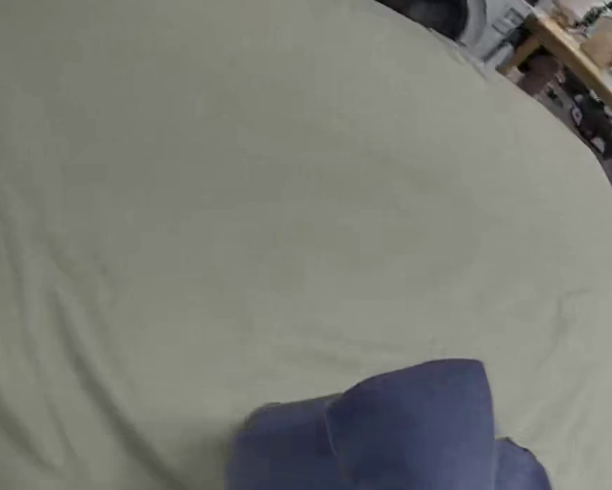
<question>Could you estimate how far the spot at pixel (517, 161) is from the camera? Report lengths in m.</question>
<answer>About 0.668 metres from the camera.</answer>
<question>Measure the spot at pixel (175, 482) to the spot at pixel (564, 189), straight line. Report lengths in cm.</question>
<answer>Straight line: 85.3 centimetres.</answer>
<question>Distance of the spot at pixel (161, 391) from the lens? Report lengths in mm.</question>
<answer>Its depth is about 231 millimetres.</answer>
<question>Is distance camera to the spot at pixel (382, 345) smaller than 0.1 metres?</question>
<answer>no</answer>
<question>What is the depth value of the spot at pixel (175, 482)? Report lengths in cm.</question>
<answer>About 20.2 centimetres.</answer>
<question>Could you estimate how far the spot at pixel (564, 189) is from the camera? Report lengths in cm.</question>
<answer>Around 73.0 centimetres.</answer>
